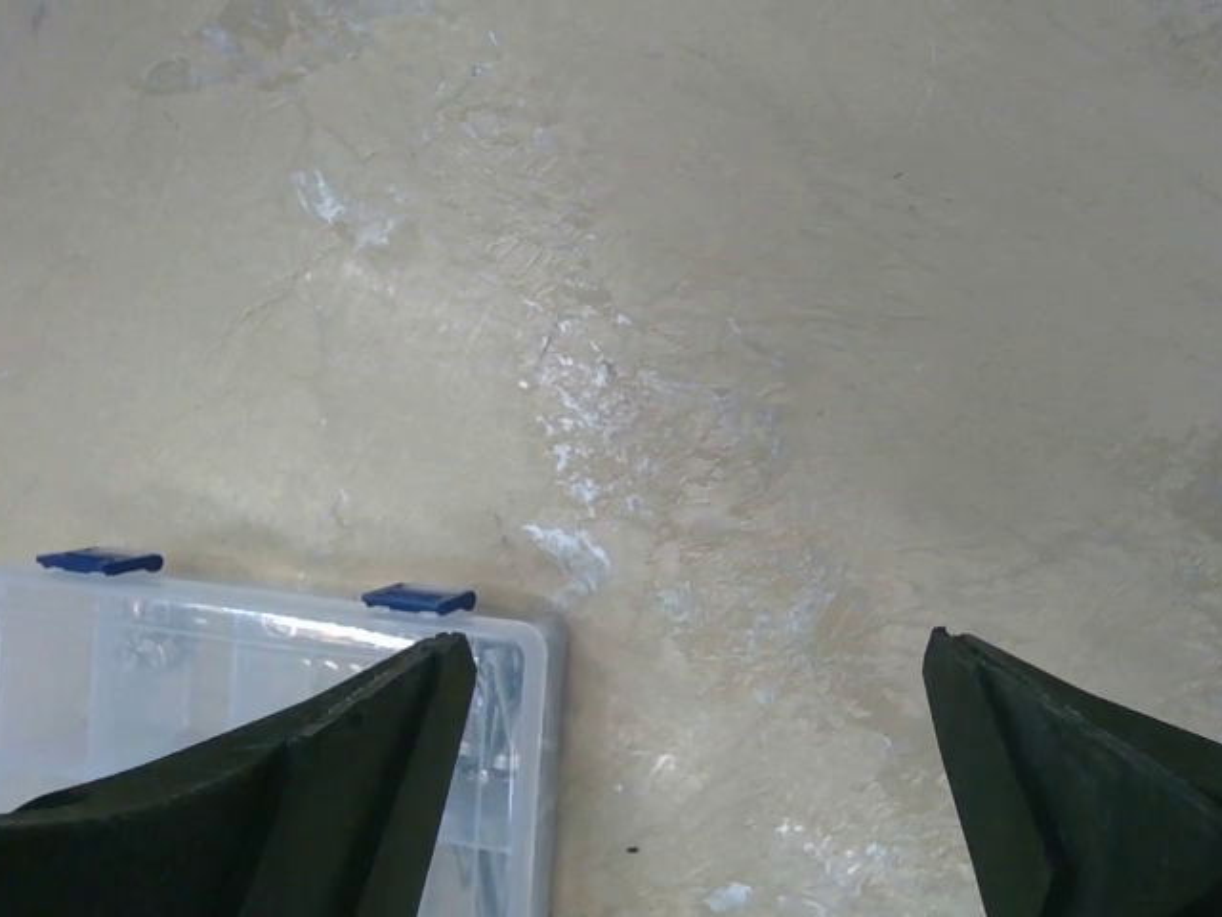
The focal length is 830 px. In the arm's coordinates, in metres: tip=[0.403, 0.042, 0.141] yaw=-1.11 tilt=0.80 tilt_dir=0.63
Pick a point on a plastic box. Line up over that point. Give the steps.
Plastic box: at (125, 663)
Going straight down, the gripper lands at: (763, 596)
Error right in the picture: about -0.208 m
Error up in the picture: about -0.022 m
Picture right, in the arm's axes = (cos(yaw), sin(yaw)) = (cos(-1.11), sin(-1.11)) = (0.445, -0.896)
Picture up, in the arm's axes = (-sin(yaw), cos(yaw)) = (0.896, 0.445)
Move = error right * picture right + error up * picture up = -0.208 * (0.445, -0.896) + (-0.022) * (0.896, 0.445) = (-0.112, 0.177) m
Goal = tip + move = (0.403, 0.042) + (-0.112, 0.177) = (0.291, 0.219) m
Distance to move = sqrt((-0.112)^2 + 0.177^2) = 0.209 m
Lined up already (within 0.02 m)? 0.209 >= 0.02, so no
